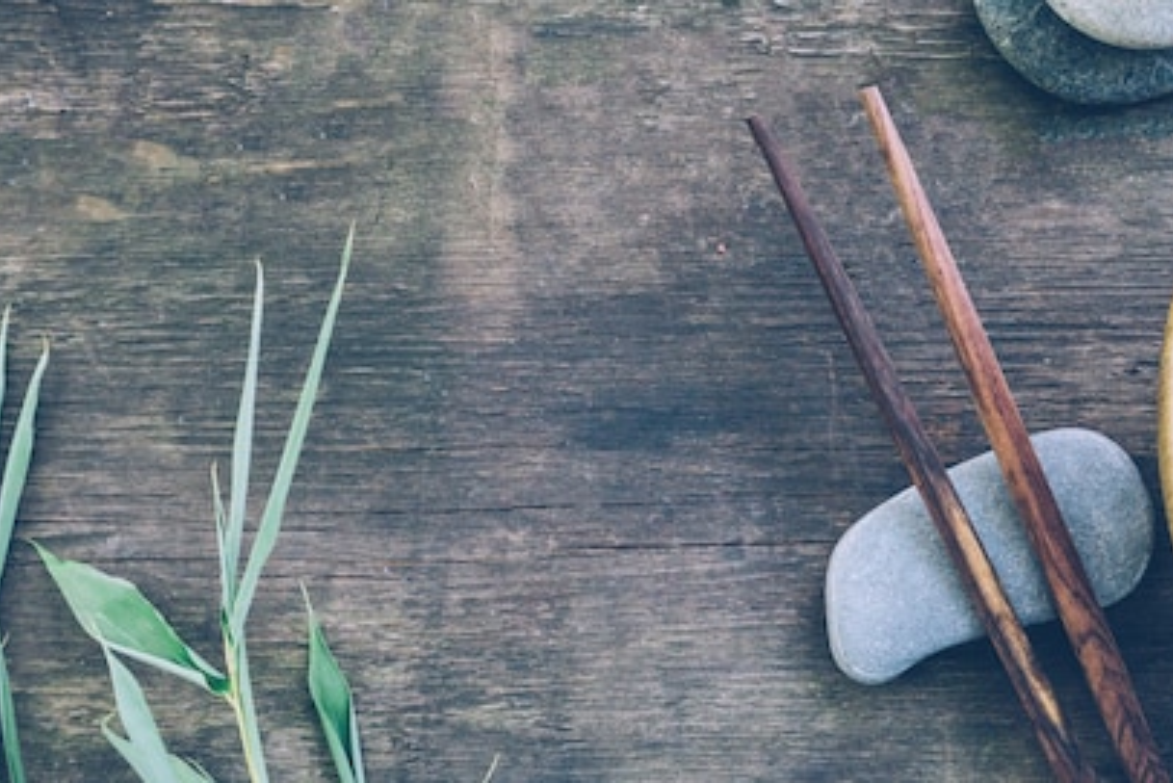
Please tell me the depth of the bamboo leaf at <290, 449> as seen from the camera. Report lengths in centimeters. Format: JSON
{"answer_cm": 39.8}
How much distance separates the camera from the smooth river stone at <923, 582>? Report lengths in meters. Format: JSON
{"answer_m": 0.422}
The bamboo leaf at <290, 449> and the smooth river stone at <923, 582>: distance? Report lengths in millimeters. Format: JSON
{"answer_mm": 137}
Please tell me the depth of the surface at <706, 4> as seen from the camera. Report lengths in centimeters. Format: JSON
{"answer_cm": 45.5}
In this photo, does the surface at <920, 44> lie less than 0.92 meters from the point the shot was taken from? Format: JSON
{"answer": true}
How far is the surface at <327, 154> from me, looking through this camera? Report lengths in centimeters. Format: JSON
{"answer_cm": 45.1}
